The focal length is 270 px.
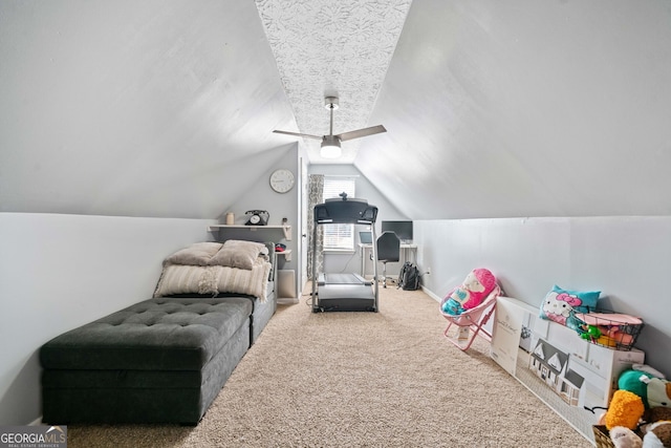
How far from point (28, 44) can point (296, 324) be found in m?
3.03

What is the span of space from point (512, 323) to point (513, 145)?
150 cm

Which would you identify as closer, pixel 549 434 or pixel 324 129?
pixel 549 434

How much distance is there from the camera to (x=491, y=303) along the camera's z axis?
268 centimetres

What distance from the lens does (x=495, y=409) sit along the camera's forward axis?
1.76 metres

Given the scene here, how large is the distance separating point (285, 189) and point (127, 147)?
2643 mm

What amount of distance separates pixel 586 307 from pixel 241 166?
143 inches

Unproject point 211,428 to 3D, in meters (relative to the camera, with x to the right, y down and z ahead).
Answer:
(-0.72, 1.19, 1.57)

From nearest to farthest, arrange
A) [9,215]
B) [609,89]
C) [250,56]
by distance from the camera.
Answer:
[609,89] < [9,215] < [250,56]

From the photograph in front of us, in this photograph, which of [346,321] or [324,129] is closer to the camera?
[346,321]

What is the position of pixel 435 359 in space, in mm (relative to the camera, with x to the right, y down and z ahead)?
(905, 1222, 2438)

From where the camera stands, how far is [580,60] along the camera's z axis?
1227mm

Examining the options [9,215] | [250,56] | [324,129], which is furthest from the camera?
[324,129]

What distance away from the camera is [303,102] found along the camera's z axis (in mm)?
3150

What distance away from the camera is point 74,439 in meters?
1.45

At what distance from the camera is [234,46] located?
182 centimetres

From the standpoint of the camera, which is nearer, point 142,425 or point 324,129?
point 142,425

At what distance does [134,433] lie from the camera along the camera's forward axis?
1506mm

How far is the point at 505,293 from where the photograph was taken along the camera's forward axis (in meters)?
2.84

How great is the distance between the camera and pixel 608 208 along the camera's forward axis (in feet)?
5.76

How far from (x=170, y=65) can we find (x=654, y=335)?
314cm

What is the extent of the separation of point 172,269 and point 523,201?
3.38 m

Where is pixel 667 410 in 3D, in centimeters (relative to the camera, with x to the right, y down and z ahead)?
(158, 89, 129)
